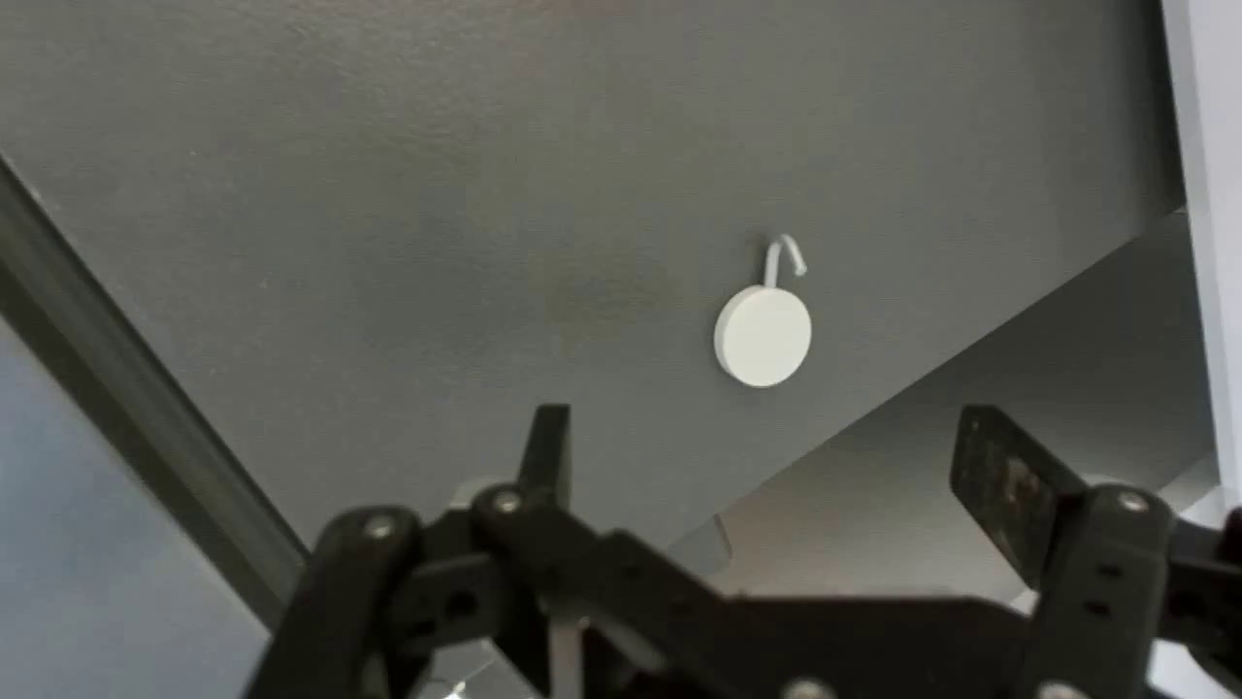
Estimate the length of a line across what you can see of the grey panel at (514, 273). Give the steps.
True size ≈ 32.7 cm
Edge pixels: (96, 273), (1076, 273)
Size in the image = 1076 - 96 = 980 px
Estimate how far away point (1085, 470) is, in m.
0.330
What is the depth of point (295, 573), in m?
0.213
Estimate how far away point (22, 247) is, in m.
0.162
